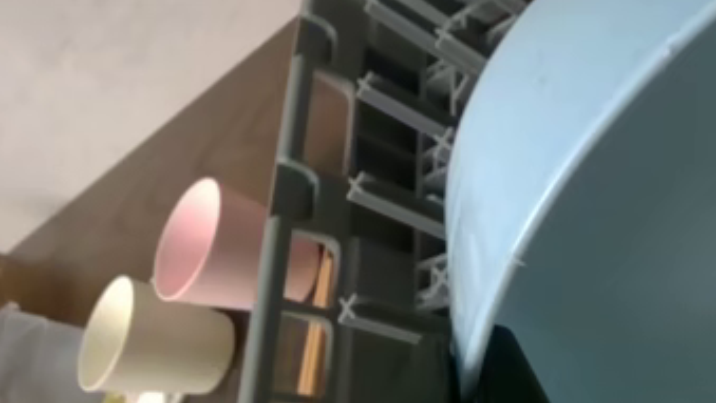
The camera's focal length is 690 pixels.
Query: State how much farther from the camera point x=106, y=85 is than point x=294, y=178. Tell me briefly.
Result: Close to 44.7cm.
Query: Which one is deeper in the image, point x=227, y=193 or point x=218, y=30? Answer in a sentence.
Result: It's point x=218, y=30.
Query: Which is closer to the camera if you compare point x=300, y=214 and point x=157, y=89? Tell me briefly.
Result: point x=300, y=214
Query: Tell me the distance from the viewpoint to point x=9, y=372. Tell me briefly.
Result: Roughly 64.7cm from the viewpoint.
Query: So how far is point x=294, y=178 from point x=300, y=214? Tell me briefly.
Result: Estimated: 1.8cm.
